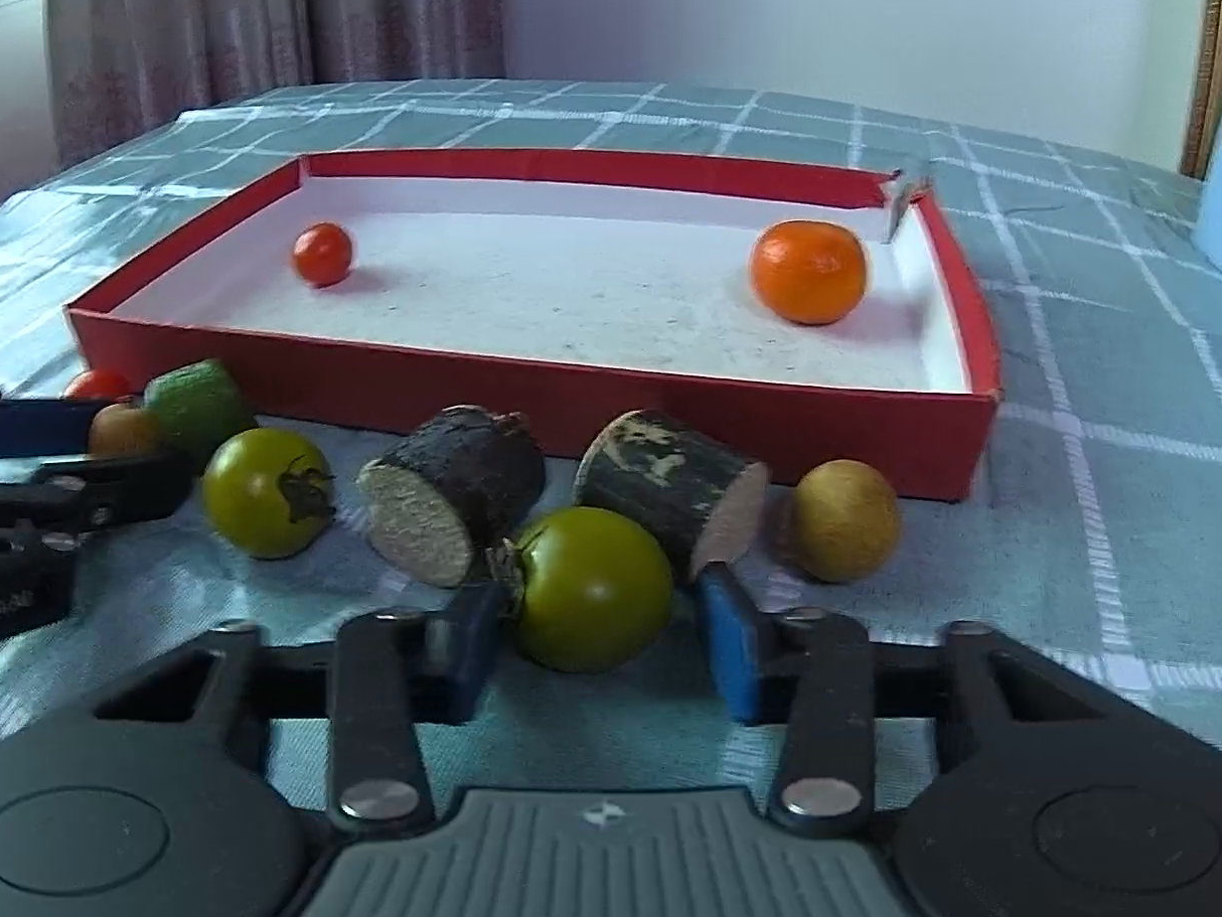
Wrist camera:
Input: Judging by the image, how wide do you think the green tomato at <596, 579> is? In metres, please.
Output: Approx. 0.030 metres
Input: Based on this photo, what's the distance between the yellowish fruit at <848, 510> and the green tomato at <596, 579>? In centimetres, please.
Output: Approx. 6.1 centimetres
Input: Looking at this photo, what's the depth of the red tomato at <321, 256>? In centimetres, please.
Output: Approx. 29.7 centimetres
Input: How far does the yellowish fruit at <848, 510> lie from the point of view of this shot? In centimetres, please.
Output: Approx. 16.2 centimetres
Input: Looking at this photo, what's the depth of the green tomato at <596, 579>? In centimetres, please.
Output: Approx. 14.0 centimetres
